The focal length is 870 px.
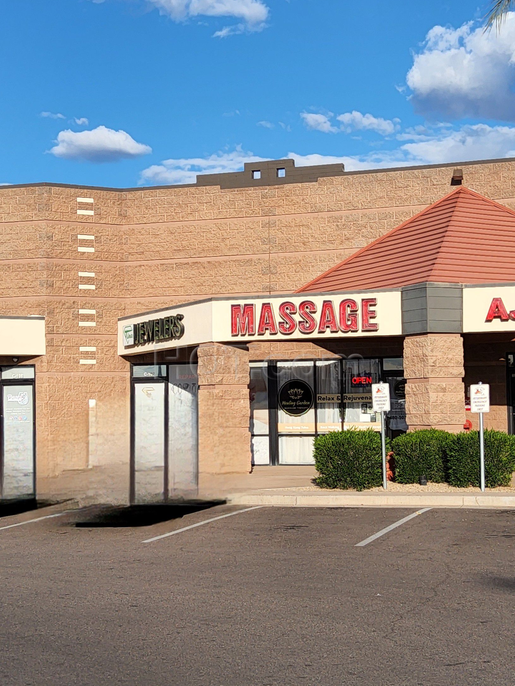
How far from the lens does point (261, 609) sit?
8.22 metres

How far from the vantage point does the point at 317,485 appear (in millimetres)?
18340

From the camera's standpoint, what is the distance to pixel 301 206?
2446cm

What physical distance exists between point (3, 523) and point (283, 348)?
10333 millimetres

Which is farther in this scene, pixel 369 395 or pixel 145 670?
pixel 369 395

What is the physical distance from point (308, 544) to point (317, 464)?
6.10 m

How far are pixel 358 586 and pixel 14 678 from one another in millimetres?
4039

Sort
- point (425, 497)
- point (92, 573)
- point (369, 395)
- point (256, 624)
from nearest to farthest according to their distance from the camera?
point (256, 624), point (92, 573), point (425, 497), point (369, 395)

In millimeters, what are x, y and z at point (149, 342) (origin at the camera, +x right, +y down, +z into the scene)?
(-2896, -12, 23492)

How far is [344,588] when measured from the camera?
9.07 meters

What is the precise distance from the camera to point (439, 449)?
17594mm

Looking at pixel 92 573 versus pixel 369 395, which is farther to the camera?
pixel 369 395

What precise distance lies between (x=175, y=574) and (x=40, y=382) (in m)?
15.5

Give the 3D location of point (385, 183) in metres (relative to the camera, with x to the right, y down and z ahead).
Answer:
(3.51, -4.38, 24.02)

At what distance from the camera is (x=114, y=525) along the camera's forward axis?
15.1 m

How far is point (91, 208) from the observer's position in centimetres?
2554

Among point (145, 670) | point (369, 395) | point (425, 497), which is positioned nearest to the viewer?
point (145, 670)

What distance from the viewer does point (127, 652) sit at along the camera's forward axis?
689cm

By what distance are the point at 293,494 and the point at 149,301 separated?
1013 cm

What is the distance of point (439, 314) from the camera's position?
61.0 feet

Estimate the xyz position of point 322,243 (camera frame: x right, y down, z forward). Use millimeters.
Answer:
(1789, -2761, 24212)

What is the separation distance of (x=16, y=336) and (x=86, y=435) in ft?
11.3

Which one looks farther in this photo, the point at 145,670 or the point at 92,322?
the point at 92,322
